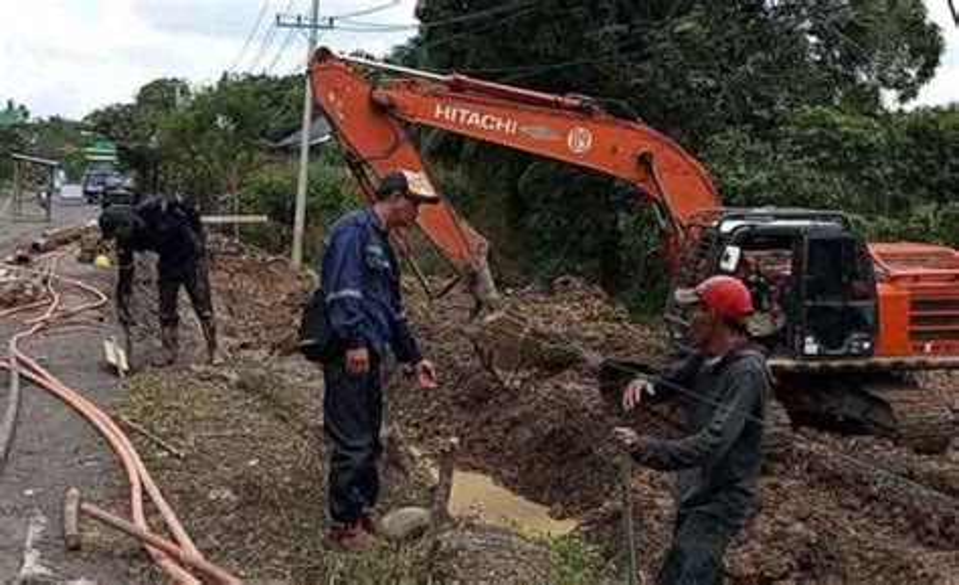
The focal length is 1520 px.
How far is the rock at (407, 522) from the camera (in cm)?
815.6
